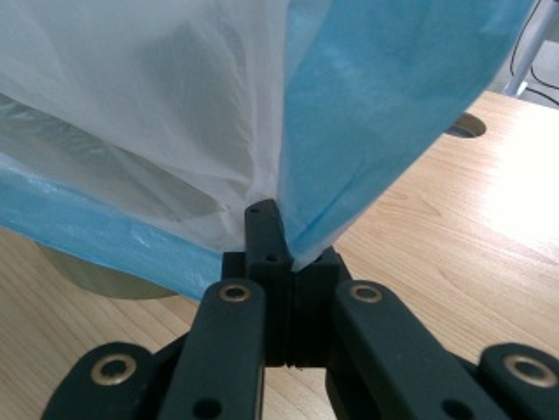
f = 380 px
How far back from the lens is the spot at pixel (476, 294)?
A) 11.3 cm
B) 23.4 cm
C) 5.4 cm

B)

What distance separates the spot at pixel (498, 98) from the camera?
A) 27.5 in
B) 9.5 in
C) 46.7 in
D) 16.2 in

D)

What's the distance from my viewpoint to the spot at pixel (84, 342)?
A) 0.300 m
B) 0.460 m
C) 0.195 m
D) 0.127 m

C)

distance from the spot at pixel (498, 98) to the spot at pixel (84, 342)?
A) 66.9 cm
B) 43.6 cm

B)

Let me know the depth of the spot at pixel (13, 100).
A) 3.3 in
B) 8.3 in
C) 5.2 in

C)

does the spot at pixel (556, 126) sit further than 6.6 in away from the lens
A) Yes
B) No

A)

